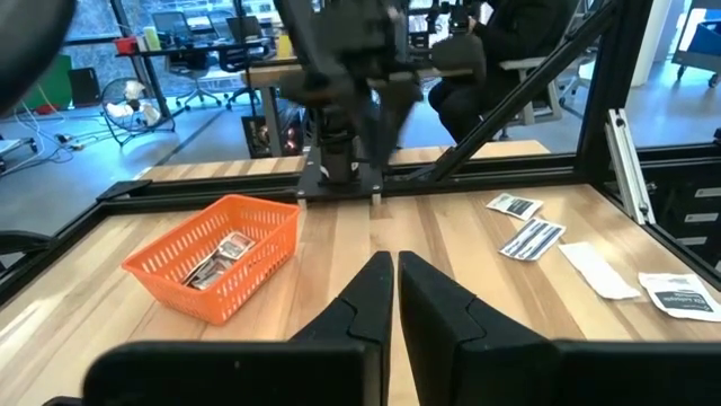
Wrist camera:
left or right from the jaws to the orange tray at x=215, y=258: Left.
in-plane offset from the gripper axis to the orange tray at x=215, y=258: 18 cm left, 14 cm down.
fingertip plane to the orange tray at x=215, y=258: 27 cm.
